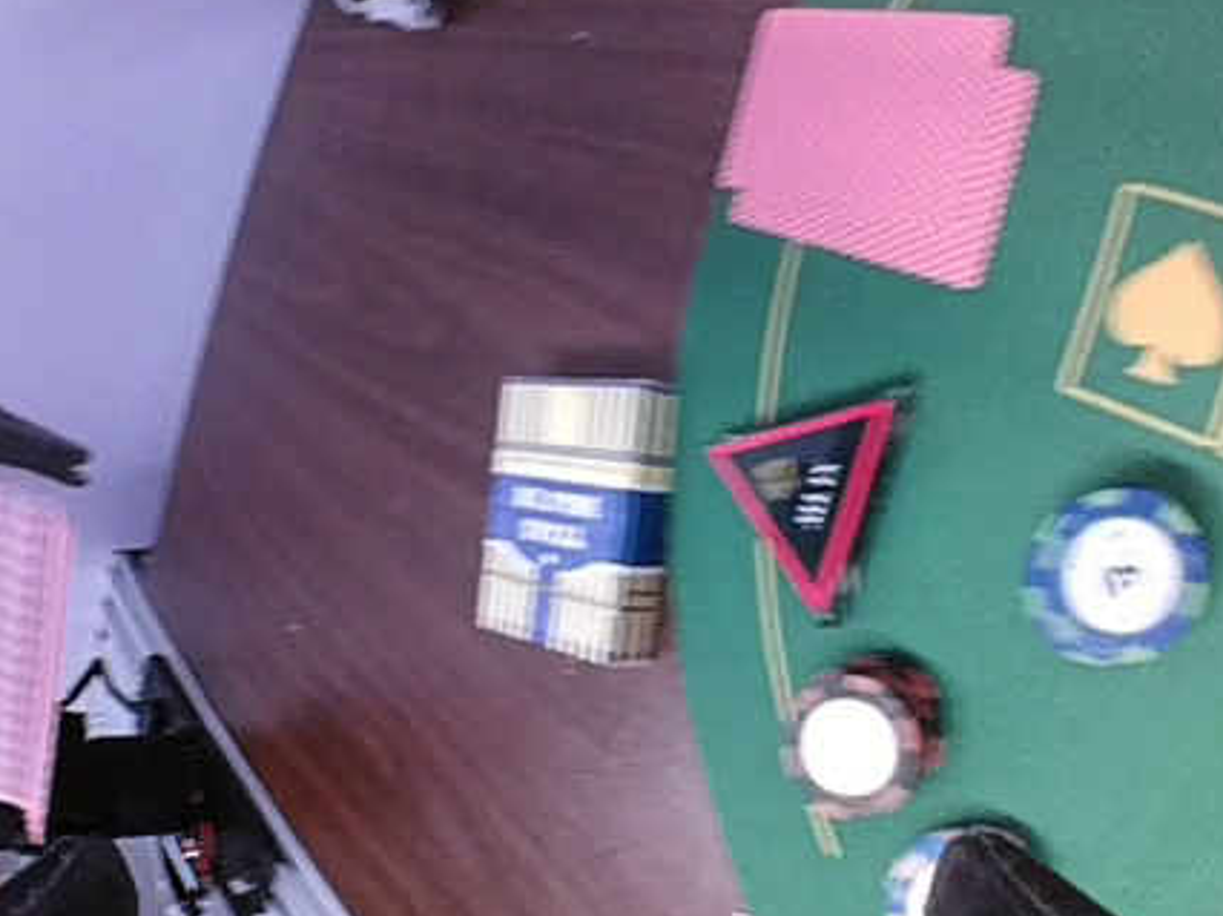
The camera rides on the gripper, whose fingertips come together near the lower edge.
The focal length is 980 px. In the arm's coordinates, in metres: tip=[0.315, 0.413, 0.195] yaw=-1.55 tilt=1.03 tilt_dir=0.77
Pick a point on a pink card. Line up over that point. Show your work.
Pink card: at (894, 176)
Going straight down, the gripper lands at: (1068, 732)
Gap right in the picture ≈ -0.029 m
Gap up in the picture ≈ 0.155 m
Picture right, in the arm's axes = (cos(yaw), sin(yaw)) = (cos(-1.55), sin(-1.55)) = (0.021, -1.000)
Picture up, in the arm's axes = (-sin(yaw), cos(yaw)) = (1.000, 0.021)
Move = gap right × picture right + gap up × picture up = -0.029 × (0.021, -1.000) + 0.155 × (1.000, 0.021) = (0.154, 0.032) m
New position = tip + move = (0.315, 0.413) + (0.154, 0.032) = (0.469, 0.445) m
Distance to move = √(0.154² + 0.032²) = 0.157 m
Lined up before the move (within 0.02 m)? 0.157 ≥ 0.02, so no
